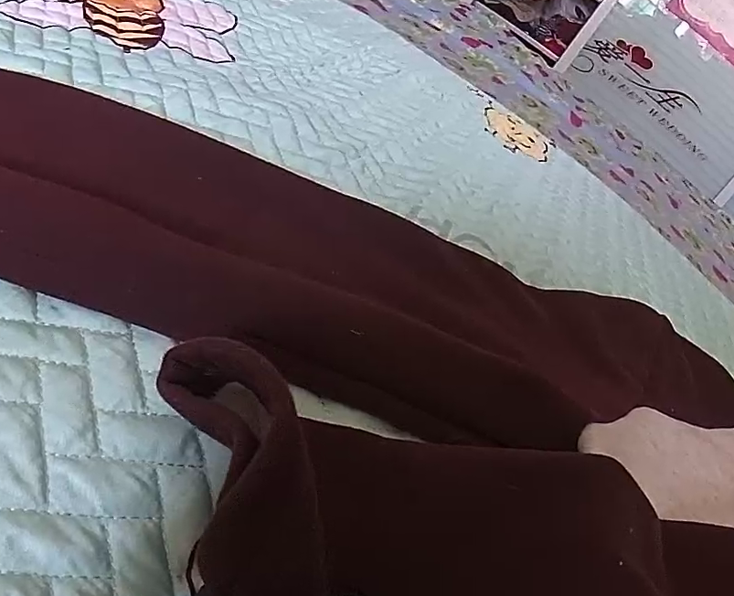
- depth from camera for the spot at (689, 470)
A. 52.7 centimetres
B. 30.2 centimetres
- B.
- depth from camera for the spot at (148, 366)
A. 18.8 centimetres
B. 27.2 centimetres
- A.
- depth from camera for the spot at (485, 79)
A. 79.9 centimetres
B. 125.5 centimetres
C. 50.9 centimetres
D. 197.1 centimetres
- A.
